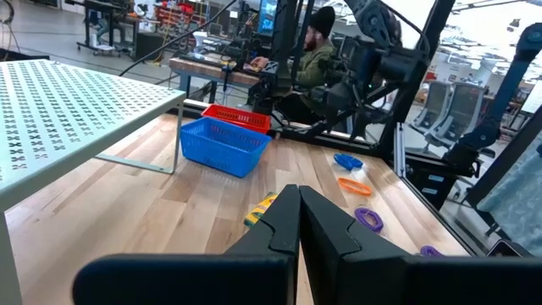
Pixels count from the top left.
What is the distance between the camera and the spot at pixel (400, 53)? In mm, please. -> 521 mm
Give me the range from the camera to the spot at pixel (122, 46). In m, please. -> 3.850 m
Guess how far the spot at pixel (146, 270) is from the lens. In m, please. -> 0.034 m
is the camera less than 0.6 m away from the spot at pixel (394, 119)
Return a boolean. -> false
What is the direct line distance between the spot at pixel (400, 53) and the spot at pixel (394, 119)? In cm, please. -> 38.6 cm
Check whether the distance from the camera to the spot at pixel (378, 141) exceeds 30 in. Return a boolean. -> true
